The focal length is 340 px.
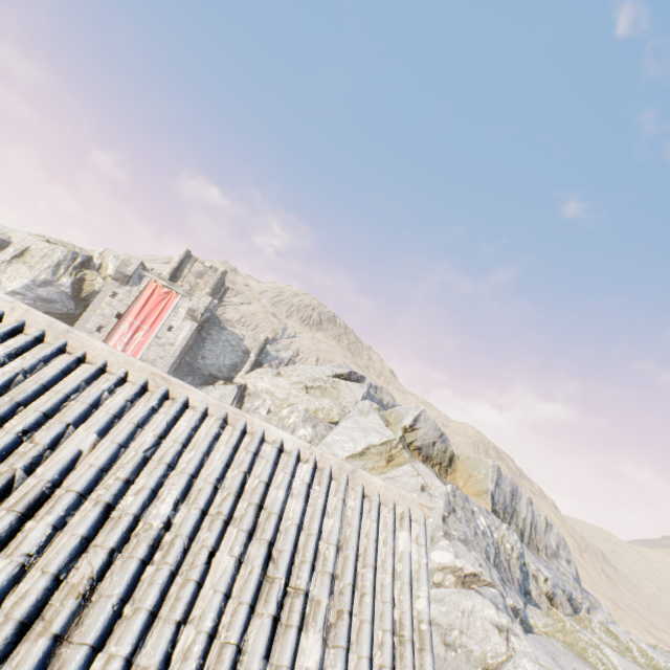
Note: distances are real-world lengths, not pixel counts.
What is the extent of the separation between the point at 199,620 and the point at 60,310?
3872 cm

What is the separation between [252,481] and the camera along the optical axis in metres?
2.85

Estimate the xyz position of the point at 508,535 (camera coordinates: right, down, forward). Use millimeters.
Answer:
(9204, 10650, 17797)

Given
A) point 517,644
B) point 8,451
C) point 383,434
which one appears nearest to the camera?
point 8,451

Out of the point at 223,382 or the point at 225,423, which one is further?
the point at 223,382

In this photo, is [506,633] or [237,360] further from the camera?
[237,360]

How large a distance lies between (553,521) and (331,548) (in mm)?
75068

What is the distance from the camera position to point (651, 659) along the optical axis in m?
12.9

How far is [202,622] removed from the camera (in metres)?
2.05

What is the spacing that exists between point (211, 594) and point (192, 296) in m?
34.7

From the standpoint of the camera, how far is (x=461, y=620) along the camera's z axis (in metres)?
10.2

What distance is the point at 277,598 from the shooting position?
2303 mm

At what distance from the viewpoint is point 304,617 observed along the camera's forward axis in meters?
2.34

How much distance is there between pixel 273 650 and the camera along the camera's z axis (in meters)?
2.14

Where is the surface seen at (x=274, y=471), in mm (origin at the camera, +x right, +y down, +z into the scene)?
(-538, 1220, 2992)

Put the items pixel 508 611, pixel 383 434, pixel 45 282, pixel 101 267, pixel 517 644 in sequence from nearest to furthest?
pixel 517 644
pixel 508 611
pixel 383 434
pixel 45 282
pixel 101 267

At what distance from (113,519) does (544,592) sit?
939 inches

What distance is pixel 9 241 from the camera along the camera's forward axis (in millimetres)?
34344

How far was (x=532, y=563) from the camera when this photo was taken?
61.2 feet

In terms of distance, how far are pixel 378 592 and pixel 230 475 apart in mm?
1531

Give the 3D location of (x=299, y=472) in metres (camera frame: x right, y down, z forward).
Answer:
(-0.33, 1.28, 3.12)

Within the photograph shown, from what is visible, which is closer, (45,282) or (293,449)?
(293,449)

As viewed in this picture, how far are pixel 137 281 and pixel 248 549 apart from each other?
36183 mm
